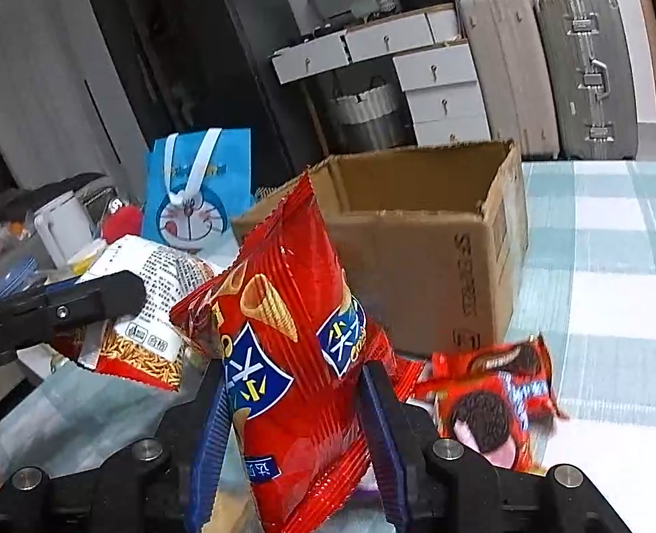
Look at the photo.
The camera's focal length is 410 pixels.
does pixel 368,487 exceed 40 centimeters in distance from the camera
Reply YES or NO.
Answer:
NO
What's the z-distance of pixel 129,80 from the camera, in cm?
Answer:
249.7 centimeters
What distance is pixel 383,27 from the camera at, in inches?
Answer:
61.5 inches
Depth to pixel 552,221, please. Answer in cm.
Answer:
37.6 centimeters
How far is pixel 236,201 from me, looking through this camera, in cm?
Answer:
70.2 centimeters
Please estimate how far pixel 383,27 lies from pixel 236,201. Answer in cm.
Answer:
132.0 centimeters
